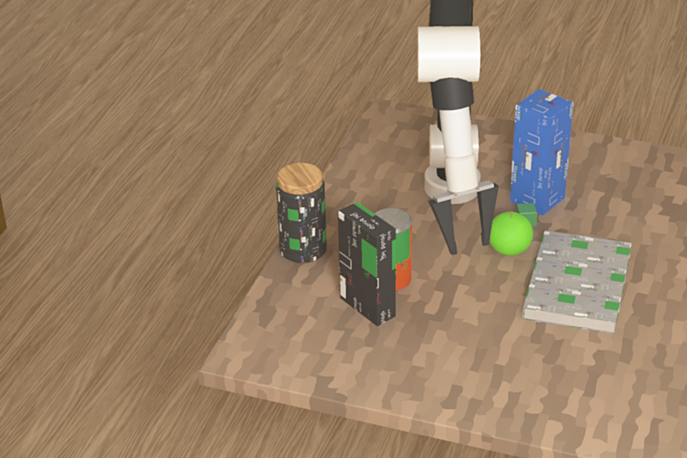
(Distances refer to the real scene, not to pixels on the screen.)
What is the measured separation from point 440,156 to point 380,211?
0.741 ft

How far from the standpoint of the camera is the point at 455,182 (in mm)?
1966

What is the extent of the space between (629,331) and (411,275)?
1.159ft

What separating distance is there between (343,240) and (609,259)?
1.452 feet

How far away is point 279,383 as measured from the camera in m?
2.113

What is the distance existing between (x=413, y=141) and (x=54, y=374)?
1.176 m

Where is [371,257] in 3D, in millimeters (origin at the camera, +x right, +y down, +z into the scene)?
(42, 42, 2146)

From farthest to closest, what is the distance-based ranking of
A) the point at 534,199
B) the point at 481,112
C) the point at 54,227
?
1. the point at 481,112
2. the point at 54,227
3. the point at 534,199

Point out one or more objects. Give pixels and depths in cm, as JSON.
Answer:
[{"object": "jar", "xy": [301, 212], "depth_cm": 228.2}]

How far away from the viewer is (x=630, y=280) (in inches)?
90.40

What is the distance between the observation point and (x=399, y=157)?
2597 millimetres

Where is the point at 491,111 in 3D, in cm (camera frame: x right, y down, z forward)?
(44.0, -34.9, 424.6)

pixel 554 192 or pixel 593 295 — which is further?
pixel 554 192

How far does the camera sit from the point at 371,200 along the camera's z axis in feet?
8.166

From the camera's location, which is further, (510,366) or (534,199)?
(534,199)

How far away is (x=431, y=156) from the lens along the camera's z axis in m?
2.427

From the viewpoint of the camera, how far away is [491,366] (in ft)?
7.005

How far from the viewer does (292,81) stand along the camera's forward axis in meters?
4.410
